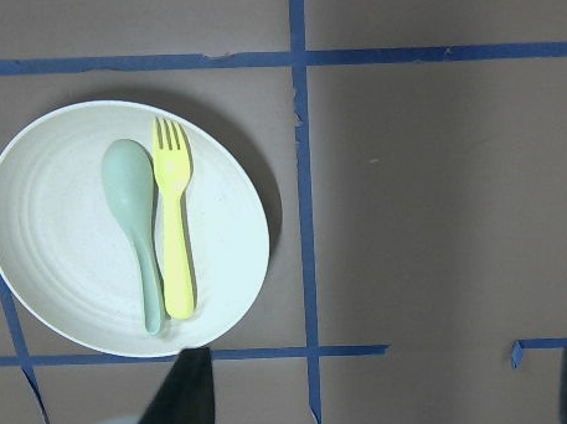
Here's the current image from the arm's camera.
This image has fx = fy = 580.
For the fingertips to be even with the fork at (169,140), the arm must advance 248 millimetres.
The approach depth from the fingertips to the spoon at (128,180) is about 259 millimetres.
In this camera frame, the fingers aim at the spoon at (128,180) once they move up.
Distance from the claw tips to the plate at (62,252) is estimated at 362 millimetres.
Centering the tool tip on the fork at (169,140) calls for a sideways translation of 136 millimetres left.
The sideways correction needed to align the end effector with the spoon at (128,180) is 171 millimetres left.
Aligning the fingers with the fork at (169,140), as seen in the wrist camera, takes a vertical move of 41 millimetres up.
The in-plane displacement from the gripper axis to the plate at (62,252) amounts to 232 millimetres left and 45 millimetres down.
